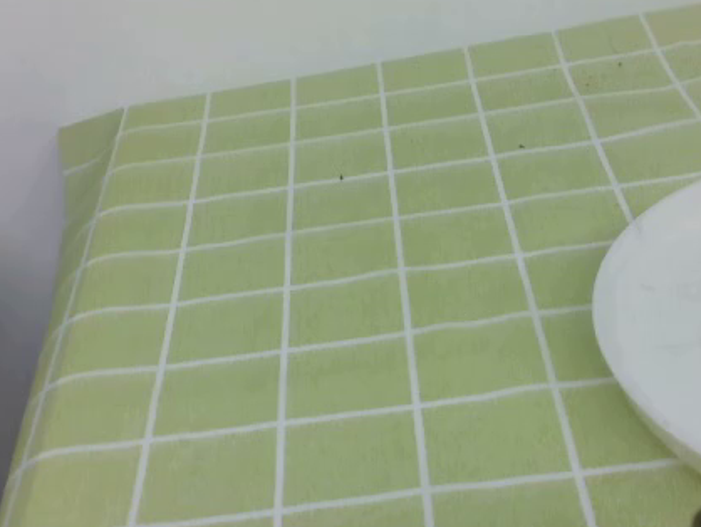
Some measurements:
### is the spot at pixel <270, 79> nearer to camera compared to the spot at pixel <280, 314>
No

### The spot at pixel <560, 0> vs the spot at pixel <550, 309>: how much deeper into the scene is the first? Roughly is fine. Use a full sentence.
The spot at pixel <560, 0> sits deeper in the scene than the spot at pixel <550, 309>, by 170 millimeters.

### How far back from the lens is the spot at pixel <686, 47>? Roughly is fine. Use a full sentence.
Seen from the camera, the spot at pixel <686, 47> lies at a depth of 543 millimeters.

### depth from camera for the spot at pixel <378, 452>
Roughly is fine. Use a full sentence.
The camera is separated from the spot at pixel <378, 452> by 340 millimeters.

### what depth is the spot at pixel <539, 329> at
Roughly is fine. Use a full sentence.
From the lens, the spot at pixel <539, 329> is about 380 millimeters away.

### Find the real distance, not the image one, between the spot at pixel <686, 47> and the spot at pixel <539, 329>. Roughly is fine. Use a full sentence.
The vector from the spot at pixel <686, 47> to the spot at pixel <539, 329> has a length of 238 millimeters.

